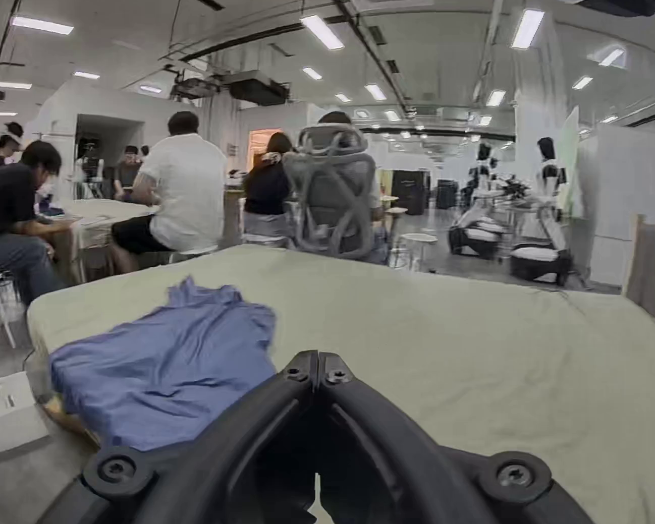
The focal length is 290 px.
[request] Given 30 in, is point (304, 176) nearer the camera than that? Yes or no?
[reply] no
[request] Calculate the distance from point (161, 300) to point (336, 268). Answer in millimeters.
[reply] 717 mm
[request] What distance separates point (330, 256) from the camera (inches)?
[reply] 60 in
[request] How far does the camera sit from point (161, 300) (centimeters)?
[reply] 76 cm
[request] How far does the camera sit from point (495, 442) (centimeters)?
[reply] 35 cm
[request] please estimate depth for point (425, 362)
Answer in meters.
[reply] 0.58 m
